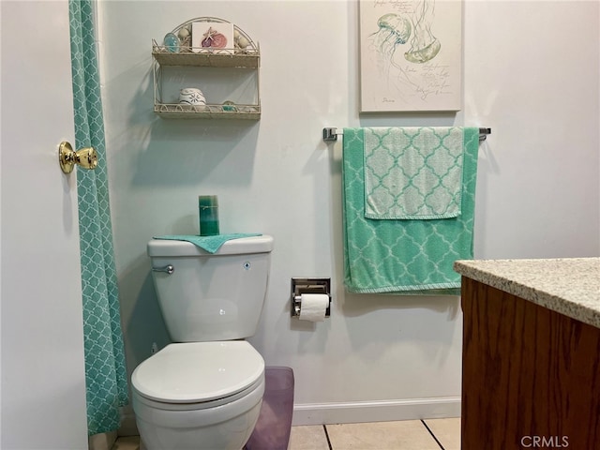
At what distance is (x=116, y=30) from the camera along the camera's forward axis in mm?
1425

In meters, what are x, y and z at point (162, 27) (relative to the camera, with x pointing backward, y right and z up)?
(-1.44, -0.54, 0.78)

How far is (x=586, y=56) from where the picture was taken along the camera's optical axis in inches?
62.2

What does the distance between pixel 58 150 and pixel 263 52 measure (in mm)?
1023

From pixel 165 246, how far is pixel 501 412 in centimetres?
108

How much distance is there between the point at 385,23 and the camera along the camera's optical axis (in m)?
1.47

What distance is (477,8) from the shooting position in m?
1.53

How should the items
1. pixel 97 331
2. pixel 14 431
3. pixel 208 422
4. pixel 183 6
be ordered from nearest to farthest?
pixel 14 431, pixel 208 422, pixel 97 331, pixel 183 6

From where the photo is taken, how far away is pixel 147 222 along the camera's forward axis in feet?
4.86

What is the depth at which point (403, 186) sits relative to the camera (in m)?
1.48

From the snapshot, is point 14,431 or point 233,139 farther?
point 233,139

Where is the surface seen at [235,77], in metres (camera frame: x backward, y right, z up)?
(-1.48, -0.26, 0.60)

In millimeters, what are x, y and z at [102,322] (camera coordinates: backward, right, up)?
(-1184, -638, -317)

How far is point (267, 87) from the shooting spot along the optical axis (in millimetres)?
1490

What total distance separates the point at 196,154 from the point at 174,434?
994 mm

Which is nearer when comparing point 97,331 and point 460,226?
point 97,331

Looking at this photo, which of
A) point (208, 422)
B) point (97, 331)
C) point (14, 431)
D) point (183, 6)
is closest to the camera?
point (14, 431)

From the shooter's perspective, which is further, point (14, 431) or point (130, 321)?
point (130, 321)

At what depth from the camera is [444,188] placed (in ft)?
4.88

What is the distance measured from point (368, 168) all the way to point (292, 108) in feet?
1.30

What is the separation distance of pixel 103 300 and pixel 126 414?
0.61 metres

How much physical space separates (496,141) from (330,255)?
2.84 feet

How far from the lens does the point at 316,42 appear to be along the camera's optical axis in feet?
4.90
